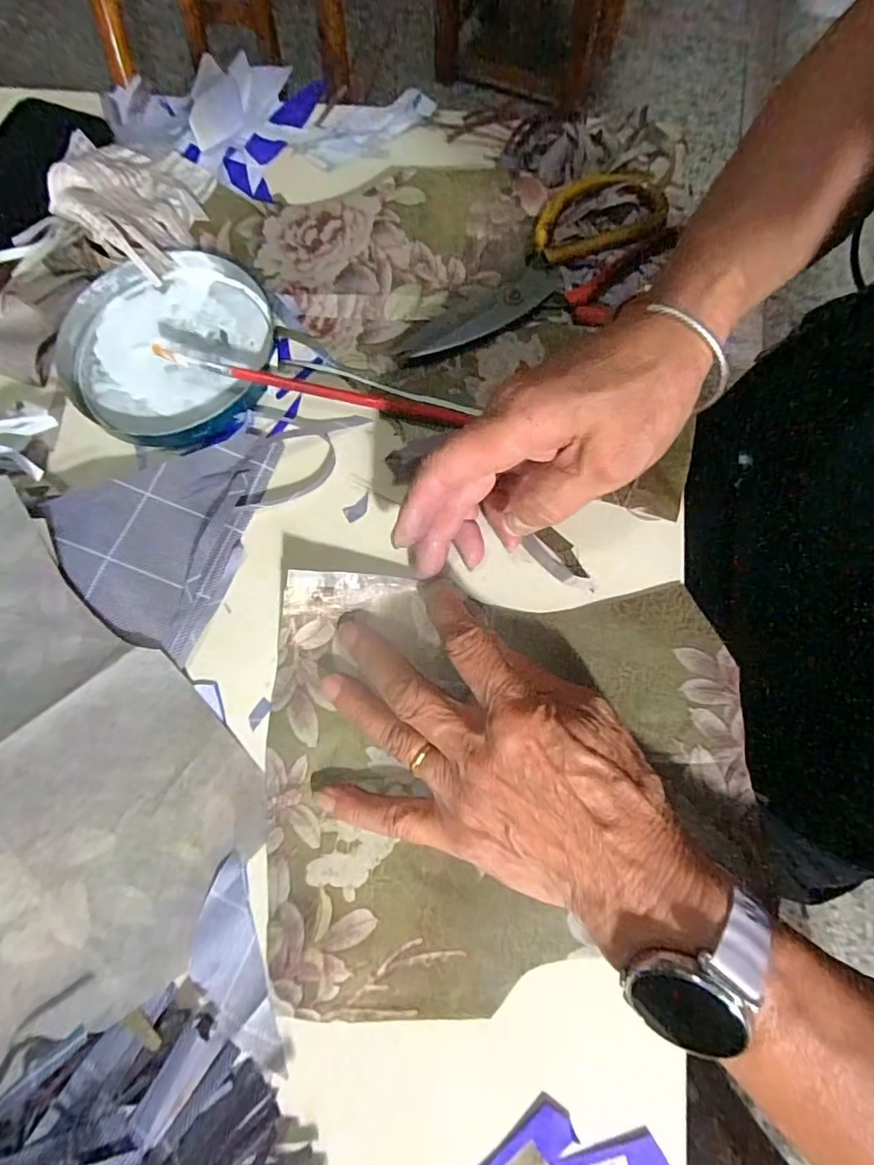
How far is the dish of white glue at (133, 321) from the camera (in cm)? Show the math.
Opposite edges: (54, 350), (274, 350)
Physical span ≈ 13.5 cm
Apparent span = 274 - 54 = 220 px
Focal length ≈ 530 px
Depth = focal length · physical span / apparent span = 530 · 13.5 / 220 = 32.5 cm
